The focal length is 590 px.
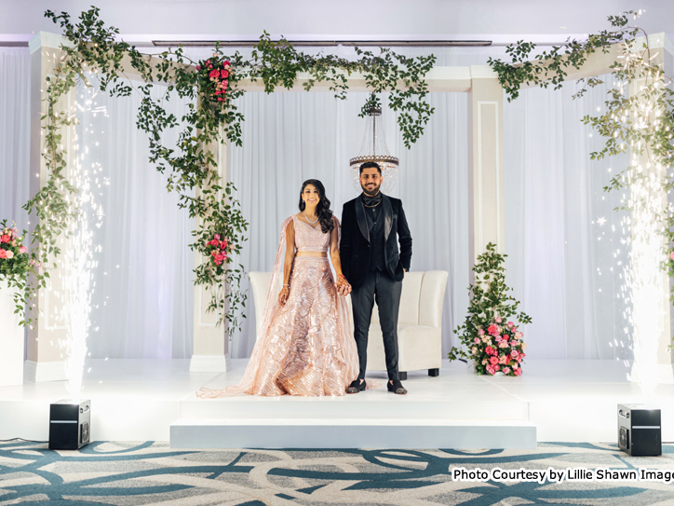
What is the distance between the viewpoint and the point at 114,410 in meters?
3.80

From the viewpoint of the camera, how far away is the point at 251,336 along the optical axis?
6.96 meters

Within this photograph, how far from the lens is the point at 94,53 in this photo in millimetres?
5105

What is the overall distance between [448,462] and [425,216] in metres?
4.25

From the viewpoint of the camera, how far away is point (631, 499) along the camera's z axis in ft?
8.57

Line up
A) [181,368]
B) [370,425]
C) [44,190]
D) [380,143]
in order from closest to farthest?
1. [370,425]
2. [44,190]
3. [181,368]
4. [380,143]

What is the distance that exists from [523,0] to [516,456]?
4659 millimetres

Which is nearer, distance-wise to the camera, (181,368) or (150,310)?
(181,368)

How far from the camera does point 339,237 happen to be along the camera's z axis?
4246 mm

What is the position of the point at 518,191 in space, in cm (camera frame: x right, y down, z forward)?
(218, -74, 709)

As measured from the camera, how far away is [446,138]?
713 cm

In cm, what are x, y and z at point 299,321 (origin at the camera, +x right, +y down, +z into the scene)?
(-26, 48, 417)

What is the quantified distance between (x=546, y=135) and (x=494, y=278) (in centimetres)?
274

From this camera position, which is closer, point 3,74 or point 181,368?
point 181,368

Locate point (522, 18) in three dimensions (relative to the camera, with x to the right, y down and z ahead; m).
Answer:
(1.90, -2.40, 6.04)

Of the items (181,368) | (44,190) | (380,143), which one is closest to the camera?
(44,190)

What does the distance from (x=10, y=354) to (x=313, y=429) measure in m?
2.46

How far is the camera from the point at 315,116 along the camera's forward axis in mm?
7201

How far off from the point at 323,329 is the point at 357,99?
3937 mm

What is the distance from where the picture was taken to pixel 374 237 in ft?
13.2

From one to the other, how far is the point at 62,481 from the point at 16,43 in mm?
5669

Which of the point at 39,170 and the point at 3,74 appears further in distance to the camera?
the point at 3,74

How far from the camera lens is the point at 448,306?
23.0 feet
